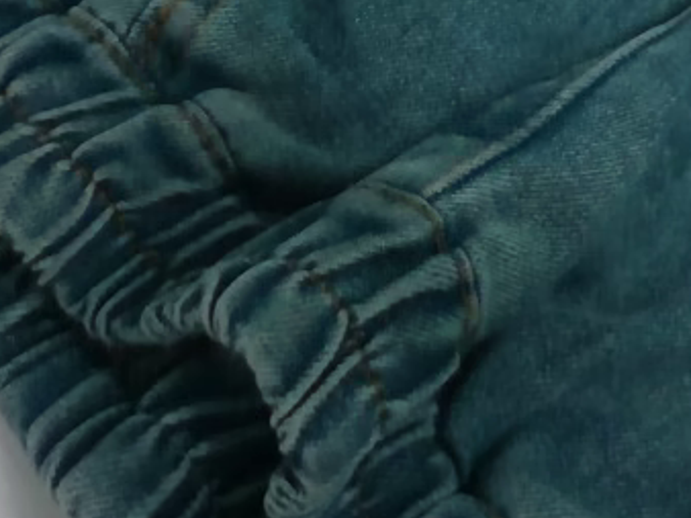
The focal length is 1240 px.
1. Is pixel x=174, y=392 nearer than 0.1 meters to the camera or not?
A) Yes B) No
B
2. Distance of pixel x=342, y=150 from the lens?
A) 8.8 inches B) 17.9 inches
A
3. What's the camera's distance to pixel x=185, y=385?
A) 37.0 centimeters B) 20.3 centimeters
B
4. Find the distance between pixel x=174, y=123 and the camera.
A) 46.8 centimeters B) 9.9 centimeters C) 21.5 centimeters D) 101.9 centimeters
C
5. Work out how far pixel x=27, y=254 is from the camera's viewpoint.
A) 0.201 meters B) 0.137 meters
A
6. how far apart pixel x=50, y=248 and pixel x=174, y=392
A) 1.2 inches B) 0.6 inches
A
